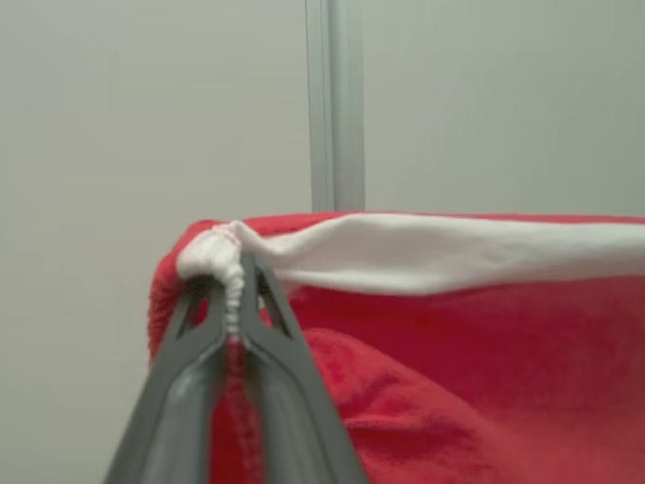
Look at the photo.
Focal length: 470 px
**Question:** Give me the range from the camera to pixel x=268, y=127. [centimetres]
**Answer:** 47.5 centimetres

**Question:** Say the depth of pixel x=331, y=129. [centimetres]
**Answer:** 49.6 centimetres

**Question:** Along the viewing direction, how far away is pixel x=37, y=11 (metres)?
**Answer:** 0.351 metres

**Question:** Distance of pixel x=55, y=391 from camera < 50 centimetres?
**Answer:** Yes

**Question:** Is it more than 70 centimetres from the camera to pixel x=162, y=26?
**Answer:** No

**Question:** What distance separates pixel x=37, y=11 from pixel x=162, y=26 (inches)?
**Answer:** 4.2 inches

